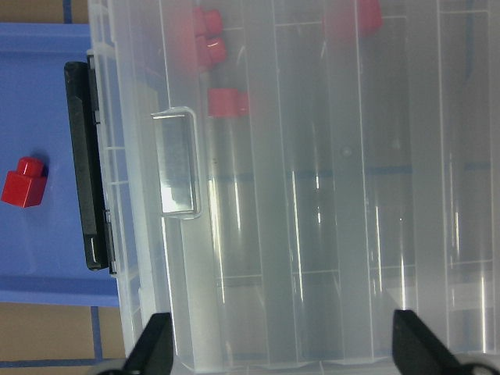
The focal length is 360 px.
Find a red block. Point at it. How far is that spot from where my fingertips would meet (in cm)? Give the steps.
Where the fingertips would meet: at (280, 318), depth ≈ 16.0 cm
Red block: at (25, 183), depth ≈ 43.3 cm
Forward = object depth - fingertip depth = 43.3 - 16.0 = 27.3 cm
Right of the fingertips ≈ -28.4 cm
Down from the fingertips ≈ -6.4 cm
Straight-line distance = sqrt(forward^2 + right^2 + down^2) = sqrt(27.3^2 + (-28.4)^2 + (-6.4)^2) = 39.9 cm
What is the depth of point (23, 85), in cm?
44.9
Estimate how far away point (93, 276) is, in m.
0.470
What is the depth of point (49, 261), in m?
0.469
